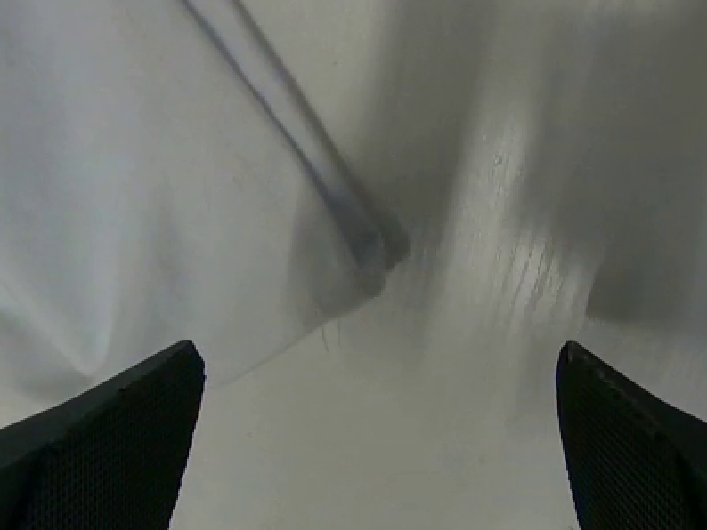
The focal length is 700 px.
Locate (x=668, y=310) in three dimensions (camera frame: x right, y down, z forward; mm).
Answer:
(68, 10, 146)

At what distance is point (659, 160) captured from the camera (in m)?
0.14

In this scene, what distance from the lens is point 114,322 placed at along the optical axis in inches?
9.06

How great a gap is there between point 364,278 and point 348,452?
6.1cm

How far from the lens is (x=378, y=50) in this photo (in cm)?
15.2

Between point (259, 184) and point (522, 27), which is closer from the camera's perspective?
point (522, 27)

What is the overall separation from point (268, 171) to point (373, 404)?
70mm

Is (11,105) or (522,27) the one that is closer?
(522,27)

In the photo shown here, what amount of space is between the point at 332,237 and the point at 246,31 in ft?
0.17

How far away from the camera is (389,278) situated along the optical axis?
0.17 metres

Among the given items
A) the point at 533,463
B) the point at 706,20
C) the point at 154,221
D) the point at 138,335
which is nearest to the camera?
the point at 706,20

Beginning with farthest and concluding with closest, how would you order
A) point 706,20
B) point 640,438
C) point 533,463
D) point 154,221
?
point 154,221
point 533,463
point 706,20
point 640,438

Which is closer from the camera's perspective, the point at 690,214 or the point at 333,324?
the point at 690,214

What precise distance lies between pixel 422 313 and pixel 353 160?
42mm

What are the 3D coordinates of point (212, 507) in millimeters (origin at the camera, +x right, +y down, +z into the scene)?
(-50, 86, 251)

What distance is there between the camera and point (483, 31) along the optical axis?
0.459 ft

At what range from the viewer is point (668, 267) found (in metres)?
0.14

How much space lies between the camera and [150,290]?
216 millimetres

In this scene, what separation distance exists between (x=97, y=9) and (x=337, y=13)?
67 mm

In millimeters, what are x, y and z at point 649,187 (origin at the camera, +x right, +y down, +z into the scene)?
(60, -16, 138)

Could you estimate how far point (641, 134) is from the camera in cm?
13.4

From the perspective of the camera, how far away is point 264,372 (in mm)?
210

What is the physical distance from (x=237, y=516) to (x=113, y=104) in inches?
5.69
